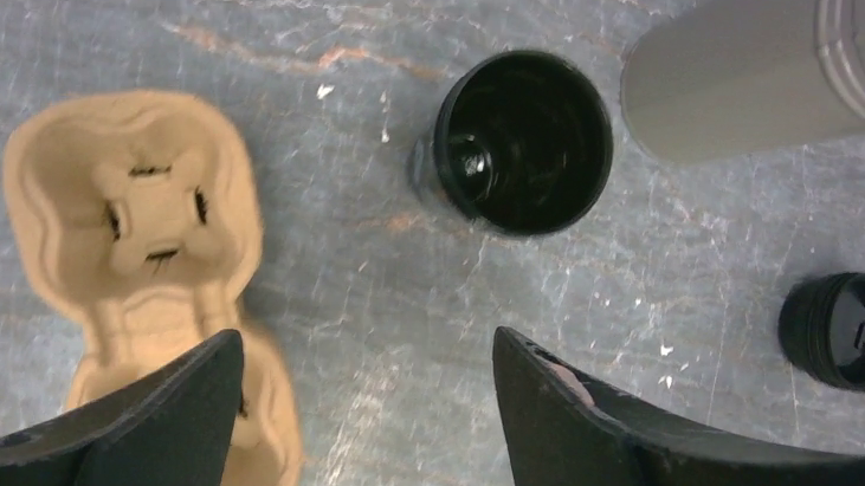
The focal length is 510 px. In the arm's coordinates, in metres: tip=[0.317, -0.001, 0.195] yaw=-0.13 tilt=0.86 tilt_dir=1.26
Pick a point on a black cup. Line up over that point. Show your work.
Black cup: at (822, 316)
Spot straight below the gripper: (308, 295)
Gap right in the picture ≈ 0.374 m
Gap up in the picture ≈ -0.020 m
Picture right, in the arm's axes = (cos(yaw), sin(yaw)) = (cos(-0.13), sin(-0.13)) = (0.992, -0.130)
Picture up, in the arm's axes = (-sin(yaw), cos(yaw)) = (0.130, 0.992)
Move = gap right × picture right + gap up × picture up = 0.374 × (0.992, -0.130) + (-0.020) × (0.130, 0.992) = (0.368, -0.068) m
New position = tip + move = (0.317, -0.001) + (0.368, -0.068) = (0.685, -0.069) m
Length of the move = √(0.368² + (-0.068)²) = 0.374 m
Already lined up (within 0.02 m)? 0.374 ≥ 0.02, so no
